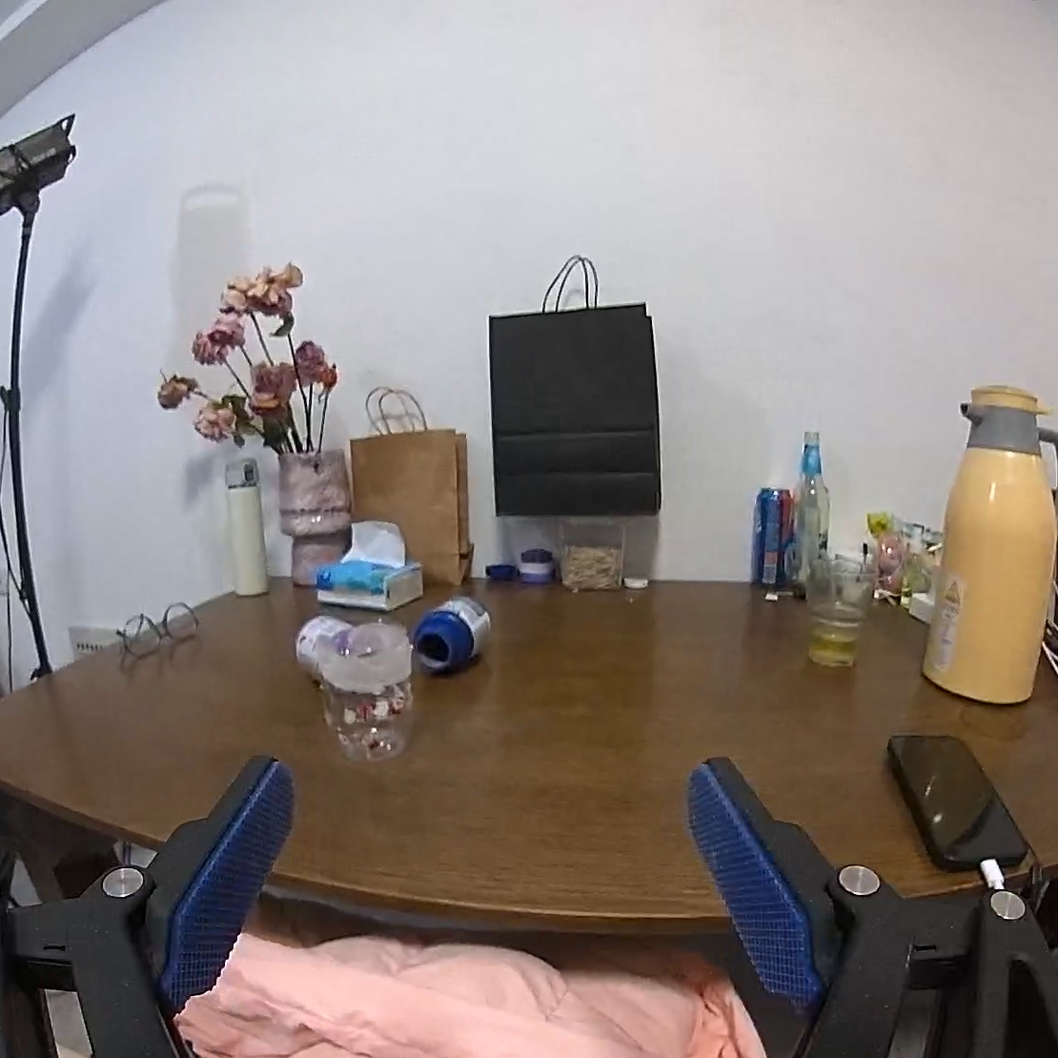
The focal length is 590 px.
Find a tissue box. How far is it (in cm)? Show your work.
Pixel: (354, 583)
Opposite edges: (316, 583), (423, 588)
Size in pixels = sqrt((423 - 316)**2 + (588 - 583)**2) = 107 px
True size ~ 16.3 cm
Depth = focal length * true size / size in pixels = 590 * 16.3 / 107 = 89.9 cm
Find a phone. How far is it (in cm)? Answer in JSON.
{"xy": [963, 820], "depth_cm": 25.5}
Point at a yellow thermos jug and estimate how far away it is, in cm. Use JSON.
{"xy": [994, 579], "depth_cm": 39.6}
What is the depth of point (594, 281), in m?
0.889
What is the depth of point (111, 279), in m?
1.060
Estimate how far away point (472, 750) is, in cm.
43.6
